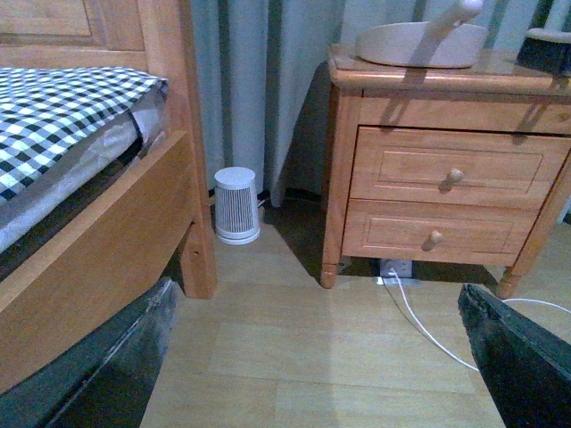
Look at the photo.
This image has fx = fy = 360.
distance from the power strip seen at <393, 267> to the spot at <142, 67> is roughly 28 in
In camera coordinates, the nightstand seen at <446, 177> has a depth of 27 in.
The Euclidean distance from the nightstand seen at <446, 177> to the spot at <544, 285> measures 16 in.
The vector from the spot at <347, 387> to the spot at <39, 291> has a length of 22 in.
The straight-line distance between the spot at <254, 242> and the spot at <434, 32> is 27 in.
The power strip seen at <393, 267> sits 36 in from the camera.
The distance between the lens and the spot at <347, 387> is 26 in.
